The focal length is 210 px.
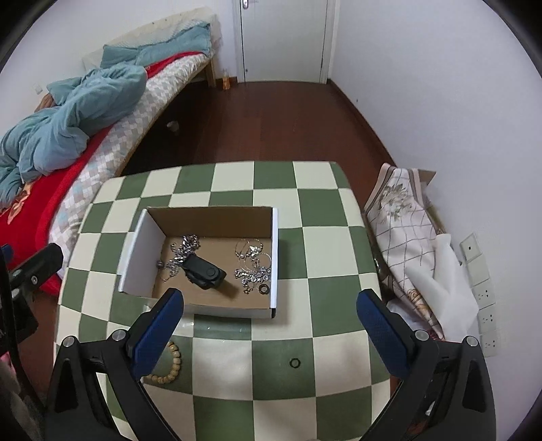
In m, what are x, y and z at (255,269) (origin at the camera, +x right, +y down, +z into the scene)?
(-0.019, 0.053, 0.281)

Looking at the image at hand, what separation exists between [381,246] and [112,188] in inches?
30.25

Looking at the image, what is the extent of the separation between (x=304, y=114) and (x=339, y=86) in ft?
2.137

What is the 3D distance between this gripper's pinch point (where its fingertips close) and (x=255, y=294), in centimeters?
14.3

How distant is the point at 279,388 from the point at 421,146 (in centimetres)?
103.7

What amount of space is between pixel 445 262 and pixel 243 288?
22.71 inches

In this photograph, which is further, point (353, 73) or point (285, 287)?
point (353, 73)

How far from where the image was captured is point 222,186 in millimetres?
364

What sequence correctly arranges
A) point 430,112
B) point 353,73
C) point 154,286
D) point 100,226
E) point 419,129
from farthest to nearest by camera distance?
point 353,73 → point 419,129 → point 430,112 → point 100,226 → point 154,286

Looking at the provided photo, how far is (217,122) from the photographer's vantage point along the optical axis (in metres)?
1.303

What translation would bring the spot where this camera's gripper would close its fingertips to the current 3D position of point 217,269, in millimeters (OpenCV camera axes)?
(-59, 7, 95)

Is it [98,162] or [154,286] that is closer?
[154,286]

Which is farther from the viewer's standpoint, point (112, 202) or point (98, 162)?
point (98, 162)

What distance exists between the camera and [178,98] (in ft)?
5.316

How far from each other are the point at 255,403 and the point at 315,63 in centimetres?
242.5

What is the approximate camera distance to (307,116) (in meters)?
1.345

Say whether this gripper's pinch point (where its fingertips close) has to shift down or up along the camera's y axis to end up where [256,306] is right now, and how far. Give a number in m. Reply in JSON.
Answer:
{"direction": "down", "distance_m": 0.061}

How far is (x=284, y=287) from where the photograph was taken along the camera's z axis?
27.0 centimetres

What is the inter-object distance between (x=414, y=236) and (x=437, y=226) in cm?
18.1

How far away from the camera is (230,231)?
29.3 cm

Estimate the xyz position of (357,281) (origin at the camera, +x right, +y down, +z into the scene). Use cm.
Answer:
(12.4, 7.2, 27.2)

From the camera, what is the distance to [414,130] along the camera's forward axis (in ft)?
2.423

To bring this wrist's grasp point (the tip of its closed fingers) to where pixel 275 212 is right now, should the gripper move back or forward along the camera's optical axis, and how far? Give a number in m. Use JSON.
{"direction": "forward", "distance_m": 0.115}

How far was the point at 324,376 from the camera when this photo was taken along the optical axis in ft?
0.676

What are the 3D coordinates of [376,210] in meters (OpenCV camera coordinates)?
(0.355, -0.066, 0.634)

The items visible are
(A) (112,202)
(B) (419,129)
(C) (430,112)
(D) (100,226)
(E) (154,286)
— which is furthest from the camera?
(B) (419,129)

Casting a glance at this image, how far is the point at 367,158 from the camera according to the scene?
1.112m
